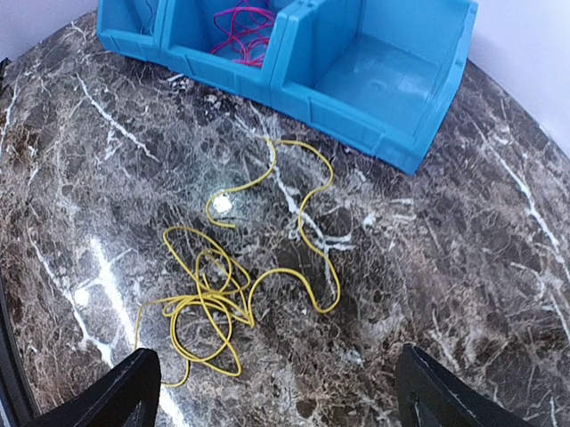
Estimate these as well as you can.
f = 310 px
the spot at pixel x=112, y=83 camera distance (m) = 0.36
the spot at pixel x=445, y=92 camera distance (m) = 0.20
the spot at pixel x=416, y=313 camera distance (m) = 0.23
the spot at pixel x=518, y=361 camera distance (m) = 0.20
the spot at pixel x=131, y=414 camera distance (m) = 0.08
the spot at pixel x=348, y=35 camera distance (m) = 0.34
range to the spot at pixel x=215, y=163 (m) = 0.30
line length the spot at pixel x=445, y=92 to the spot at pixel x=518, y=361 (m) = 0.25
